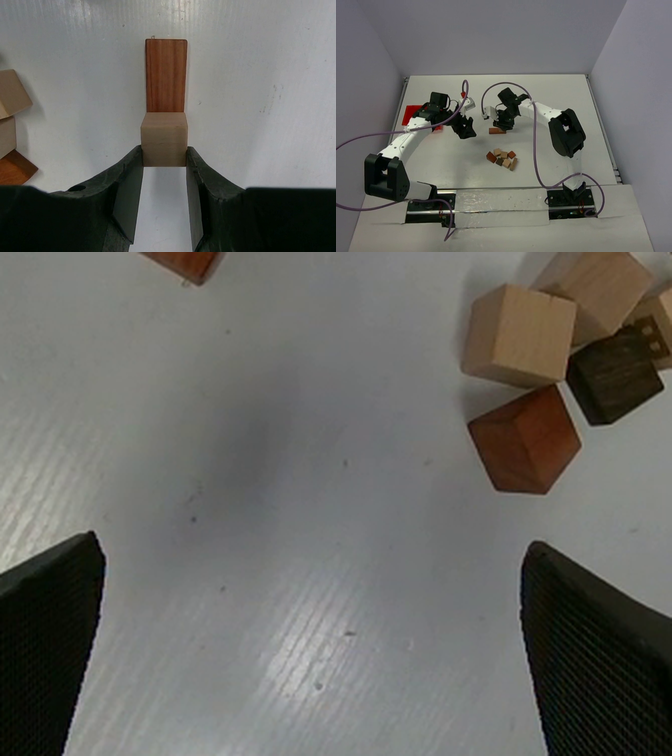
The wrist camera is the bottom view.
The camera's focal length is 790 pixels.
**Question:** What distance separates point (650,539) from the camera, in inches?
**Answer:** The z-distance from the camera to point (650,539) is 12.8 inches.

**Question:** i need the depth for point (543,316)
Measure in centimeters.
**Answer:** Point (543,316) appears at a camera distance of 27.9 centimeters.

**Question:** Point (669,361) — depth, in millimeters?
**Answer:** The camera sees point (669,361) at a depth of 304 millimeters.

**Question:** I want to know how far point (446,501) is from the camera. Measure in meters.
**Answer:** In this image, the depth of point (446,501) is roughly 0.305 meters.

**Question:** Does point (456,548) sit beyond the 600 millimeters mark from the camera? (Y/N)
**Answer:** N

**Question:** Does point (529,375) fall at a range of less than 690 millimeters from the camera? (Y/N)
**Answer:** Y

